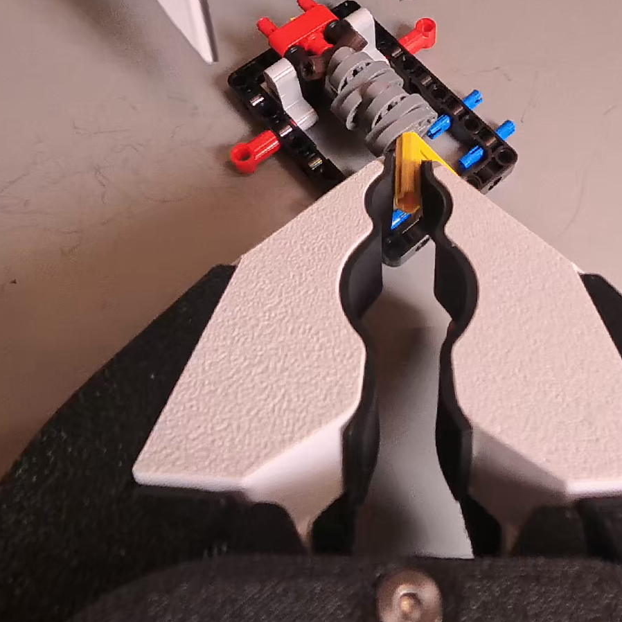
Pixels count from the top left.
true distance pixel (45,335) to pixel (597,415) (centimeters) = 16.3
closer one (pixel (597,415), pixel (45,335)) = pixel (597,415)
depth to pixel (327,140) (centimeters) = 18.8
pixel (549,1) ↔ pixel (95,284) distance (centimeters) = 19.2
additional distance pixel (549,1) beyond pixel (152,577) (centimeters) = 12.3
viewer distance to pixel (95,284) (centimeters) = 18.9
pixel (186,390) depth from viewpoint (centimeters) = 8.1
